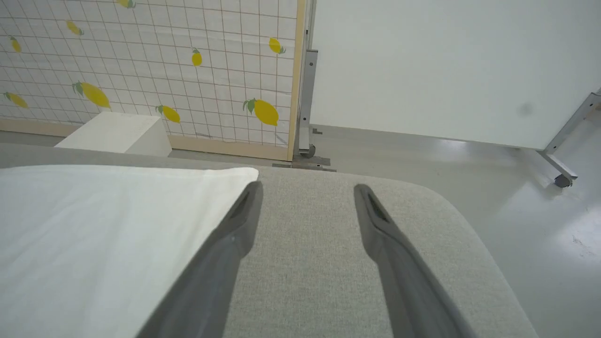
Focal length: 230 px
### Depth to point x=325, y=119, please. In cm, please.
99.0 cm.

### Tell me how far into the scene point x=73, y=280 sits, measured from the camera. In cm, please.
19.0 cm.

### What's the spatial distance between the lemon-patterned screen at x=140, y=71 and the rigid white box at x=118, y=134? In cm, please.
21.4 cm.

### Compute the depth of the rigid white box at x=118, y=134 in camera coordinates. In cm, please.
72.9 cm.

